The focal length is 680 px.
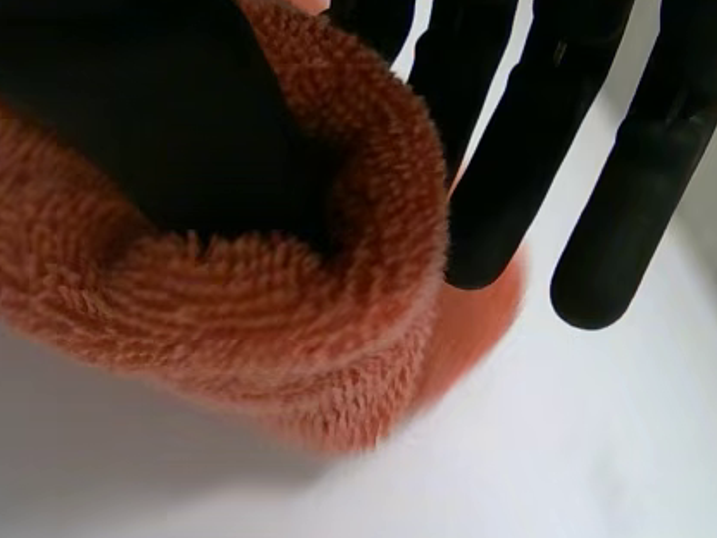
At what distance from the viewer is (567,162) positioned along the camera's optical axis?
456 mm

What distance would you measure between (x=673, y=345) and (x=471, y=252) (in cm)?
36.0

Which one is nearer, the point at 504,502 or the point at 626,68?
the point at 504,502

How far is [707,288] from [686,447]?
27.4 centimetres

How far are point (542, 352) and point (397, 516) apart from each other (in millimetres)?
133

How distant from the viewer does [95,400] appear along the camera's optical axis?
0.143m

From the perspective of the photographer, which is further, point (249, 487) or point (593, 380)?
point (593, 380)

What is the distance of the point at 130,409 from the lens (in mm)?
148

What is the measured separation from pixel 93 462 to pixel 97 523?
0.47 inches

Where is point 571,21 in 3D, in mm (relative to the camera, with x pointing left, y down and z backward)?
(-40, -46, -127)

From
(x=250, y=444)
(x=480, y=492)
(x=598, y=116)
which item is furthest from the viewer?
(x=598, y=116)

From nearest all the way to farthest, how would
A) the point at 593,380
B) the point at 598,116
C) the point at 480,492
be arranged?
the point at 480,492 < the point at 593,380 < the point at 598,116

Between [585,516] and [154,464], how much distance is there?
0.600 feet

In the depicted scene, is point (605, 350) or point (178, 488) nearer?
point (178, 488)

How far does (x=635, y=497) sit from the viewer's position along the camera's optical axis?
295 mm

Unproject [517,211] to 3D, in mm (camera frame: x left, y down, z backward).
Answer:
(-32, -12, -136)

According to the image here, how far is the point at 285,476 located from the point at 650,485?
0.220 m

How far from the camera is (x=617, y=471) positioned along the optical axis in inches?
11.60

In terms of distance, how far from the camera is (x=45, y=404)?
0.136 metres

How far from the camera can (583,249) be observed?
12.4 centimetres

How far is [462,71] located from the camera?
0.138m

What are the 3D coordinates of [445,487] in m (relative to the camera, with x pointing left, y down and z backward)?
(-0.027, 0.068, -0.208)

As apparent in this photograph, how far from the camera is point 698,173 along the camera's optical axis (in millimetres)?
587
